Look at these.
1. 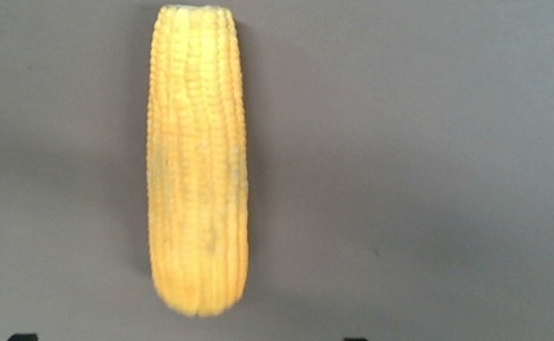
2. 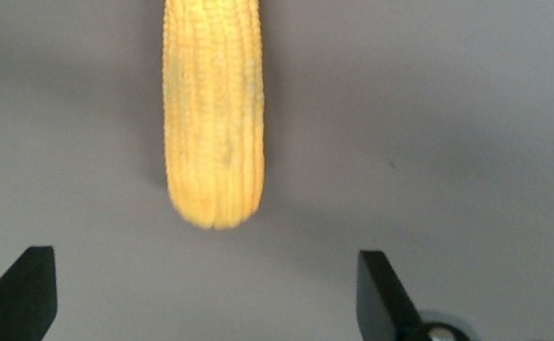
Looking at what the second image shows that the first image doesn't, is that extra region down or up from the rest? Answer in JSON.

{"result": "down"}

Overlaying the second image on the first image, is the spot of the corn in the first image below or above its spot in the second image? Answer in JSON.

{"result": "below"}

